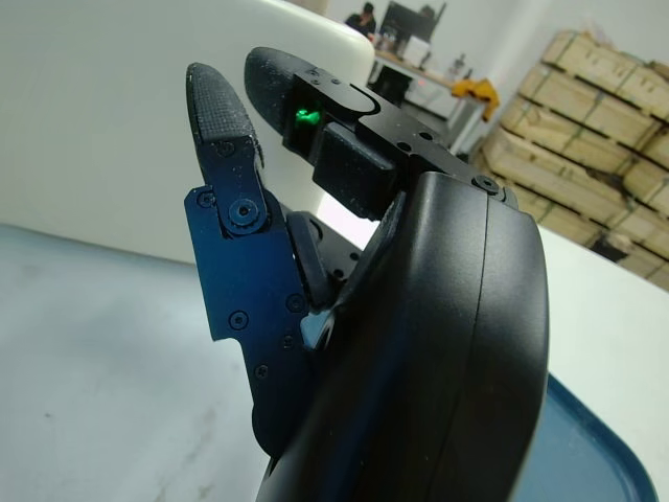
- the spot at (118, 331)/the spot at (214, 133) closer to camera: the spot at (214, 133)
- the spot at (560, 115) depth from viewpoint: 259.1cm
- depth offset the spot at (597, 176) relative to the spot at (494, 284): 249.4cm
